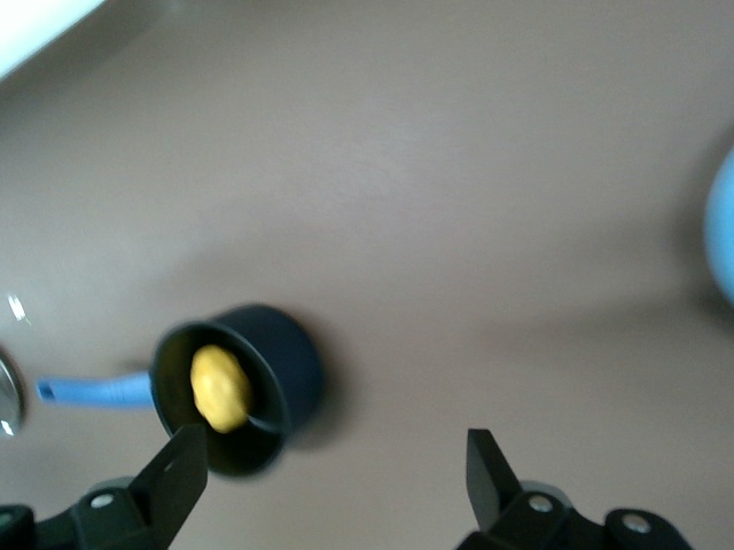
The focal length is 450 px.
Input: I want to know the distance between the gripper fingertips and the yellow potato. I need it in centimetres. Just the number.
Output: 33.4
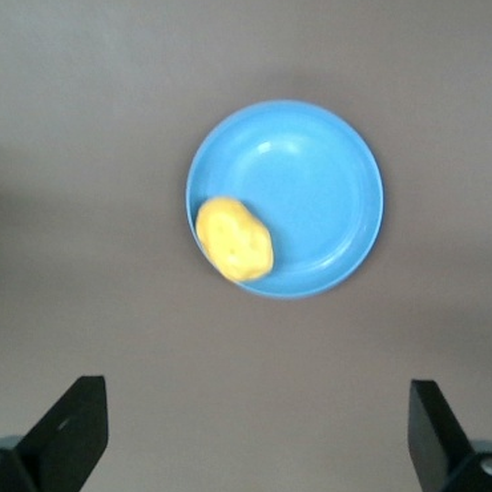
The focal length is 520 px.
Input: I want to know the distance between the gripper fingertips and the light-blue plate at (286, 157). I need it in centimetres. Just the number.
Output: 38.1
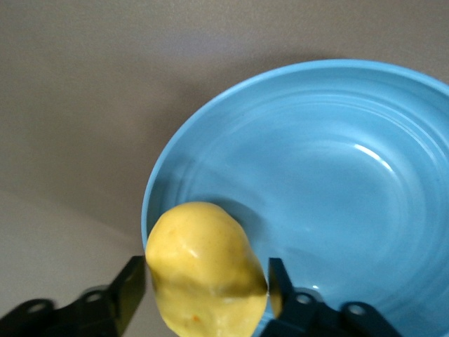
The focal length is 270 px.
Input: I want to know the distance between the gripper fingertips and the light-blue plate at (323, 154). I need it in centimetres. Just the number.
Output: 9.5
